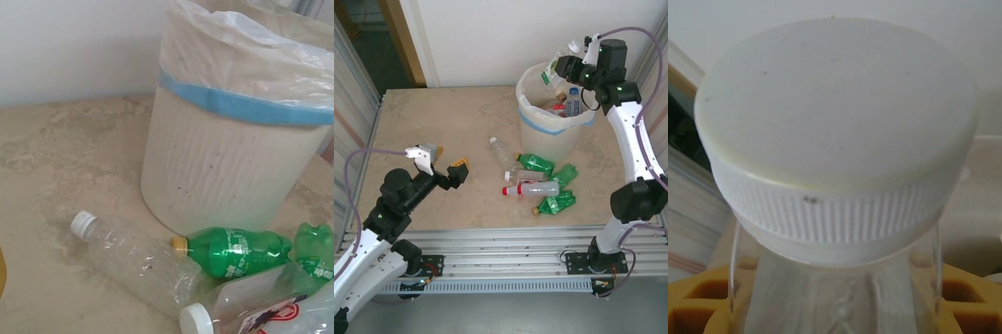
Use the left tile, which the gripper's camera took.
1. How should I move, left or right, to get my gripper in line with the bin at x=246, y=171? Tell me briefly.
Easy: right.
2. How far ahead along the tool axis is the crushed green bottle at x=317, y=251 from the TCP? Roughly is fine. Tell me briefly.
Approximately 27 cm.
3. Operator question: how far should I jog the arm left/right and up/down to center on the crushed green bottle at x=317, y=251? Roughly is fine. Answer in a sentence.
Adjust 19 cm to the right and 28 cm down.
4. How far must you still advance to be level with the bin at x=246, y=171? Roughly is fine. Tell me briefly.
Approx. 28 cm.
